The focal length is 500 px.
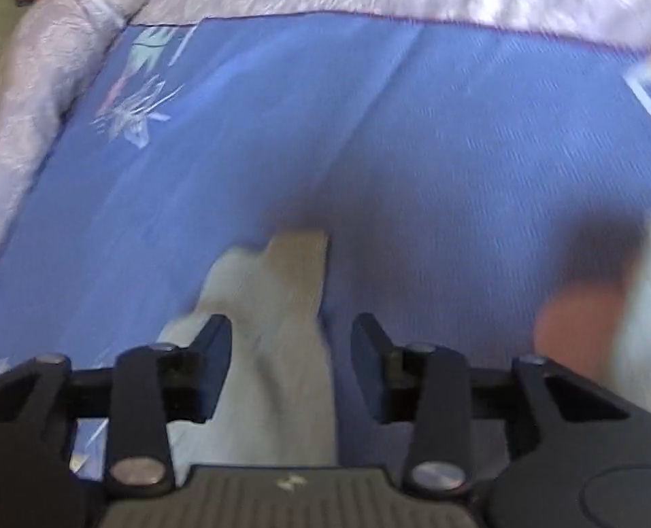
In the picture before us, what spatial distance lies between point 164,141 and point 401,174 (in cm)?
28.7

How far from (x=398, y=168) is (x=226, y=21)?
12.64 inches

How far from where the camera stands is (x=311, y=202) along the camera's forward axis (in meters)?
0.280

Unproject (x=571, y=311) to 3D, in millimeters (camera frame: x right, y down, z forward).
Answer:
(87, 19, 166)

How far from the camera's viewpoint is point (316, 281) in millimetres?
255

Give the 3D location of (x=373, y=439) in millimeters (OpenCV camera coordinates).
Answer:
(20, 72, 199)

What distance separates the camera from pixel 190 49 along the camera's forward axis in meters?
0.499

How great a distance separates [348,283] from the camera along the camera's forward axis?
0.242 meters

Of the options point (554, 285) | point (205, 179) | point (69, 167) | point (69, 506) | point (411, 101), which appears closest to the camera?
point (69, 506)

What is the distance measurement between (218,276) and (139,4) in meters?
0.672

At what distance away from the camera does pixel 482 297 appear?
19.4 cm

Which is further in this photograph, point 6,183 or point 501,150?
point 6,183

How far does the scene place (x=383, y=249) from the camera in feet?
0.773

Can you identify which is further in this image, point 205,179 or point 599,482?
point 205,179

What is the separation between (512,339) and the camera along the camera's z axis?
0.586 ft

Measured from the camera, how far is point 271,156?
1.069ft

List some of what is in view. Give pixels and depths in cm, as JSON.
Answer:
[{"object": "bedspread", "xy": [366, 136], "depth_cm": 27.1}]

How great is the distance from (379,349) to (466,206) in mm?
124
